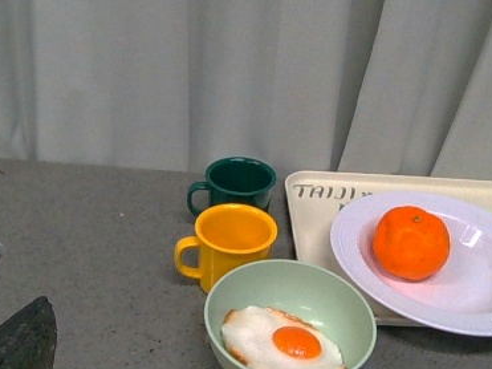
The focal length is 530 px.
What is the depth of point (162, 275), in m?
0.54
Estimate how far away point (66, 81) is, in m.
0.66
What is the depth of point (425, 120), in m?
0.67
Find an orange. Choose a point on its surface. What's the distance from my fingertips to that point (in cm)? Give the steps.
Where the fingertips would meet: pixel (277, 316), depth: about 10.2 cm
Orange: pixel (411, 242), depth: about 51.2 cm
Forward = object depth - fingertip depth = 51.2 - 10.2 = 41.0 cm
Right of the fingertips: about 17.2 cm
Down from the fingertips: about 0.3 cm
Straight-line distance = sqrt(forward^2 + right^2 + down^2) = sqrt(41.0^2 + 17.2^2 + 0.3^2) = 44.5 cm
